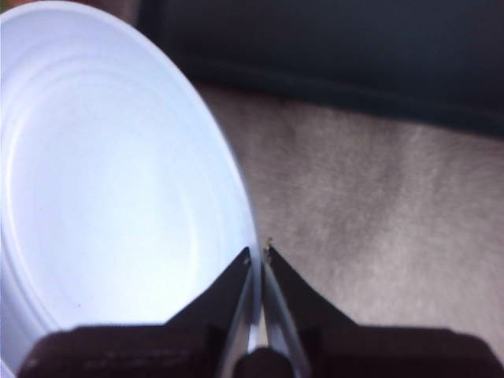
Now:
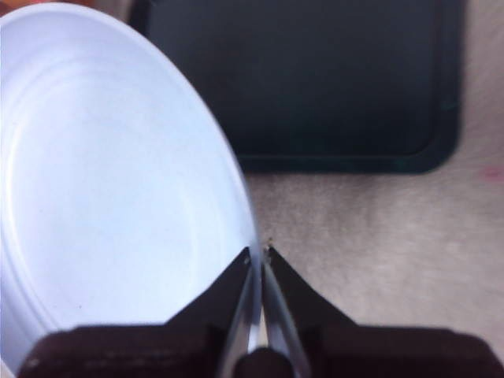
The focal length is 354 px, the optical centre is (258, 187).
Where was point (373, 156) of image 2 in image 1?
[465, 109]
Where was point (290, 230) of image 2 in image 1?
[334, 179]
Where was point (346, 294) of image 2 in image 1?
[388, 264]
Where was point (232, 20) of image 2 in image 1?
out of view
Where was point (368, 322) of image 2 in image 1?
[407, 298]
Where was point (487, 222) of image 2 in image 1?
out of view
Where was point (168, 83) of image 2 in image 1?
moved
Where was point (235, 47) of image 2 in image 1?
out of view
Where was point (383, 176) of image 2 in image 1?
[469, 135]
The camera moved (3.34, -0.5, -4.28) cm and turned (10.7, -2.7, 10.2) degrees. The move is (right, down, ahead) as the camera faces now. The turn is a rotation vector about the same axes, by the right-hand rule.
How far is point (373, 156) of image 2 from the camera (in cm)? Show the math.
In image 1: (465, 109)
Lens distortion: small
Without the rotation = (465, 109) rotated by (-10.7, 2.7, -10.2) degrees = (469, 138)
Shift in x = 469 − 373 = 96 px
Pixels from centre = 469 − 258 = 211 px
Depth = (focal length × move right − pixels from centre × move ahead) ÷ shift = (354 × 3.34 − 211 × (-4.28)) ÷ 96 = (1182.36 − (-903.08)) ÷ 96 = 2085.44 ÷ 96 = 21.7 cm
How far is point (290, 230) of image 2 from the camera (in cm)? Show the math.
In image 1: (334, 179)
Lens distortion: small
Without the rotation = (334, 179) rotated by (-10.7, 2.7, -10.2) degrees = (356, 230)
Shift in x = 356 − 290 = 66 px
Pixels from centre = 356 − 258 = 98 px
Depth = (focal length × move right − pixels from centre × move ahead) ÷ shift = (354 × 3.34 − 98 × (-4.28)) ÷ 66 = (1182.36 − (-419.44)) ÷ 66 = 1601.8 ÷ 66 = 24.3 cm
